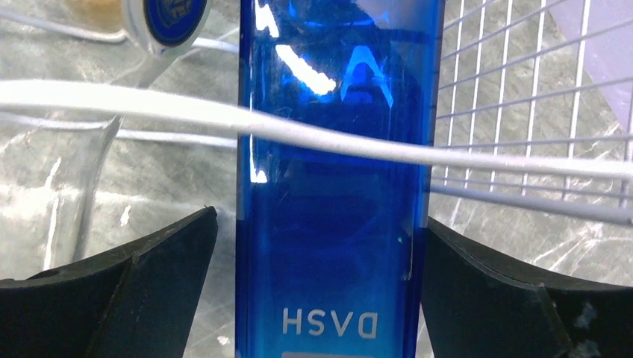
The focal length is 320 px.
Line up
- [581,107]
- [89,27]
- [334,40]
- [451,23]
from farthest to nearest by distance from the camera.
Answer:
[581,107], [451,23], [89,27], [334,40]

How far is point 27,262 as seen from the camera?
139mm

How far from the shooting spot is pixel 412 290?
0.336 feet

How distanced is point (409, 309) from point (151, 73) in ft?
0.472

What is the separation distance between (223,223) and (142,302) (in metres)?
0.069

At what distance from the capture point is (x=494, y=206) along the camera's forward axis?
0.650 ft

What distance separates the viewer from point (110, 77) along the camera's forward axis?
14.1 cm

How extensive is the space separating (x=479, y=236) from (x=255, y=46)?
17.1cm

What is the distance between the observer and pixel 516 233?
0.204 m

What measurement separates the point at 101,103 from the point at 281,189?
4.03 inches

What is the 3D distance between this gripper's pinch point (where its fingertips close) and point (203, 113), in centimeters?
7.0

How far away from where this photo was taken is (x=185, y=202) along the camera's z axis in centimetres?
15.4

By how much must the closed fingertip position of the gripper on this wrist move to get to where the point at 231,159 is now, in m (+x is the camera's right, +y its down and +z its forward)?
(-0.039, -0.028, 0.008)

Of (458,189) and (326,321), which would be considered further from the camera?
(458,189)

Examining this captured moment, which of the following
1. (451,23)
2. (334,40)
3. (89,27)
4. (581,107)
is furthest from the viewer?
(581,107)

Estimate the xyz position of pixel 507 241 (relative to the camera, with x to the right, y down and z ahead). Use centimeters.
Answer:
(11.7, 4.0, 20.2)

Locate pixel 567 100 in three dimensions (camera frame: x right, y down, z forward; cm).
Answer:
(15.9, -5.0, 20.8)

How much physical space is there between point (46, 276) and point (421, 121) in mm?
106

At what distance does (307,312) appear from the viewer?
0.331 ft

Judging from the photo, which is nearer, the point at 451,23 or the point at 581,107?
the point at 451,23

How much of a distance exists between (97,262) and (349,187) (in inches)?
2.86

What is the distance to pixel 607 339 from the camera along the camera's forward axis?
50 mm

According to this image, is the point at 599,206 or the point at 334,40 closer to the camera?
the point at 334,40

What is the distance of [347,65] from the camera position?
9.5 centimetres

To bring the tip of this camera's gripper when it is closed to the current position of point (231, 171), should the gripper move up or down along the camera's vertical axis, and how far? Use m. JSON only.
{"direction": "up", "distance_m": 0.022}

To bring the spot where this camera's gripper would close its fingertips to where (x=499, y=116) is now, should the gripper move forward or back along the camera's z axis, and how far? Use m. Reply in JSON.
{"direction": "forward", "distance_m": 0.045}

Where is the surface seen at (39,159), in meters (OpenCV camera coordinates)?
(-0.122, -0.008, 0.138)
